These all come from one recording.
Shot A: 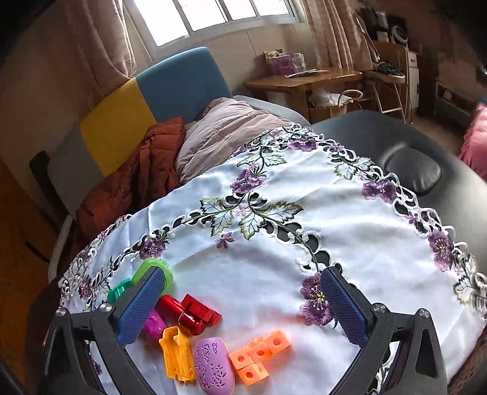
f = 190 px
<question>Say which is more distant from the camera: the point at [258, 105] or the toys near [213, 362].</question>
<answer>The point at [258, 105]</answer>
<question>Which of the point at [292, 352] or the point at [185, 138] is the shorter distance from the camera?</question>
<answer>The point at [292, 352]</answer>
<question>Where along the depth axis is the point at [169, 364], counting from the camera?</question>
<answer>14.9 centimetres</answer>
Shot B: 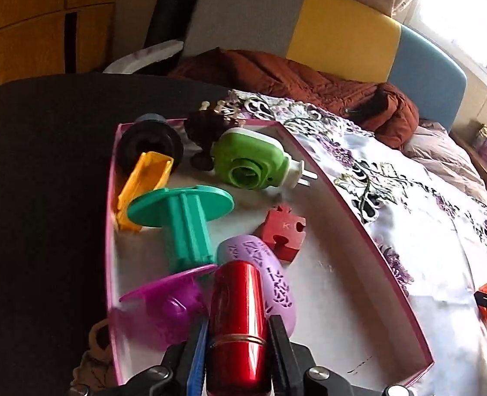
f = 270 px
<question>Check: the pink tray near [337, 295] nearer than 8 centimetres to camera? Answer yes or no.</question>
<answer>No</answer>
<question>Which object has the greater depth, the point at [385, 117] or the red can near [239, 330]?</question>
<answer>The point at [385, 117]</answer>
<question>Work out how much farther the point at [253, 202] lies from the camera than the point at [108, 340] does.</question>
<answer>11.4 centimetres</answer>
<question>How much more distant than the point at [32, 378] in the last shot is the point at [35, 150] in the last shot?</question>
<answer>15.6 centimetres</answer>
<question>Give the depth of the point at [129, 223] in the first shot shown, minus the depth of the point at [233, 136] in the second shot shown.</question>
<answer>16.2 centimetres</answer>
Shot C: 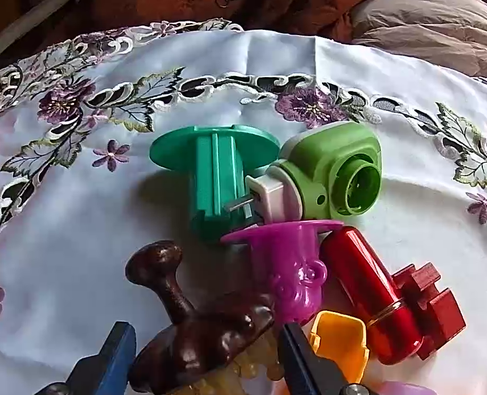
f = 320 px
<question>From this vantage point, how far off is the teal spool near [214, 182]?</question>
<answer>15.9 centimetres</answer>
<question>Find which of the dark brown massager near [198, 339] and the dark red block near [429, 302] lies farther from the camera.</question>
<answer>The dark red block</answer>
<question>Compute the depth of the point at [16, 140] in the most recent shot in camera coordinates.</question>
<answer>24.2 centimetres</answer>
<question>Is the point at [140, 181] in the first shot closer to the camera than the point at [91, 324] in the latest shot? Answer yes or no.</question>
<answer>No</answer>
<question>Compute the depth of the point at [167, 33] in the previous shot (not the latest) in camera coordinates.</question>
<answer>91.6 centimetres</answer>
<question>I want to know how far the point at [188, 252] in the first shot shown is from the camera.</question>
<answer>27.5 centimetres</answer>
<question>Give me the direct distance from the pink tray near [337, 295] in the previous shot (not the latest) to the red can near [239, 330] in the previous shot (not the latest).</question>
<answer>11.8 centimetres</answer>
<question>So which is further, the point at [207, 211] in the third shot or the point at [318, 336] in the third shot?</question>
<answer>The point at [207, 211] in the third shot</answer>
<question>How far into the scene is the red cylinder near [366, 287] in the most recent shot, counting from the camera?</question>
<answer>14.0 centimetres</answer>
